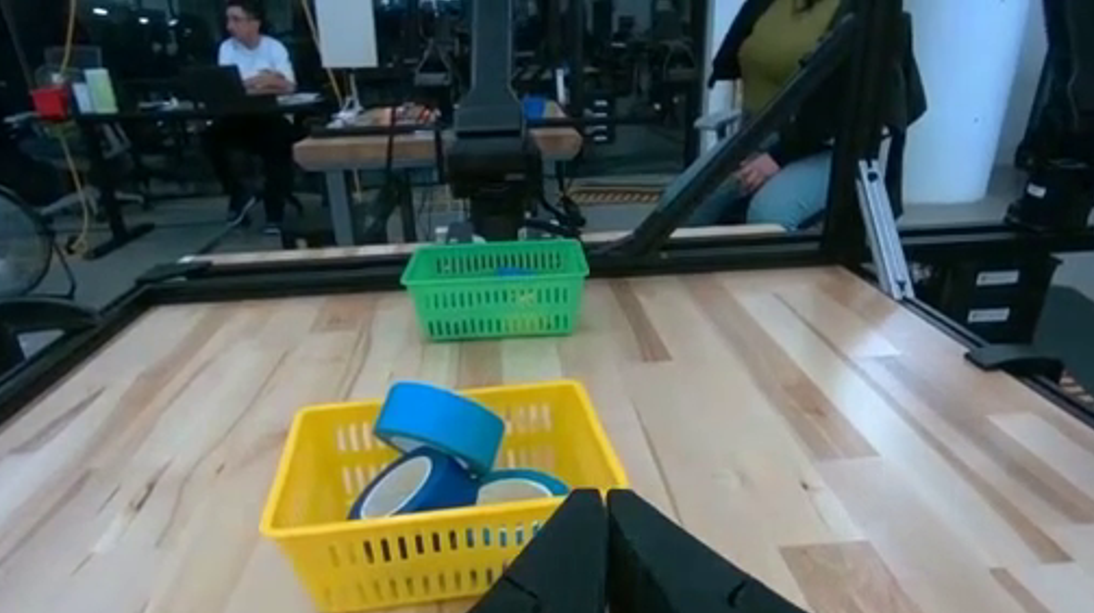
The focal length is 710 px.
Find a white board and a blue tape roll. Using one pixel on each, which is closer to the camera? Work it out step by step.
White board: at (351, 33), depth ~ 199.1 cm
Blue tape roll: at (429, 418), depth ~ 32.3 cm
Compare the depths: 32.3 < 199.1
Closer to the camera: blue tape roll
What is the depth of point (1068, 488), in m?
0.379
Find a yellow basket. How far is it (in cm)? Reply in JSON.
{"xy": [429, 555], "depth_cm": 29.6}
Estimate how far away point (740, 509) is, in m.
0.374
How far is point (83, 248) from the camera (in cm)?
393.0
